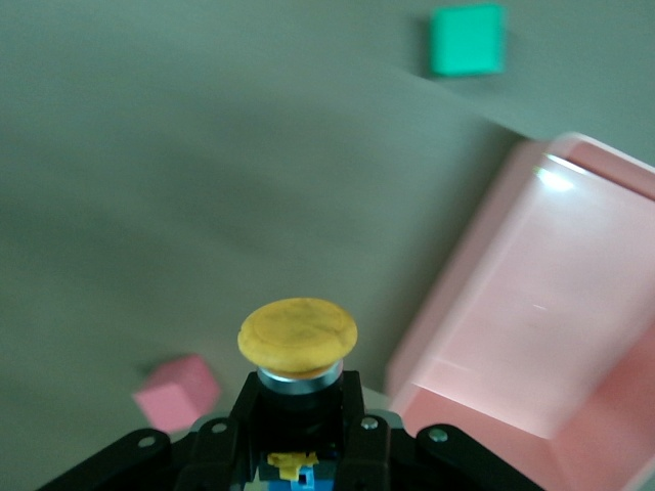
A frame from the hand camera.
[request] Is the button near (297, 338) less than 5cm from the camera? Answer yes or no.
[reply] no
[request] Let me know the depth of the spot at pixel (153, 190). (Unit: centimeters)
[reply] Roughly 43.6cm from the viewpoint.
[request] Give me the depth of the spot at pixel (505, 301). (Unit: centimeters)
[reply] Estimated at 43.3cm.
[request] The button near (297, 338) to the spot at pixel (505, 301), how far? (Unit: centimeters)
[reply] Approximately 37.2cm.
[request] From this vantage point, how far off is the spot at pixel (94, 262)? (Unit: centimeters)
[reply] Its depth is about 47.2cm.
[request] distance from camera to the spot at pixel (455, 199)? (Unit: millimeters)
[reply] Its depth is about 405mm.
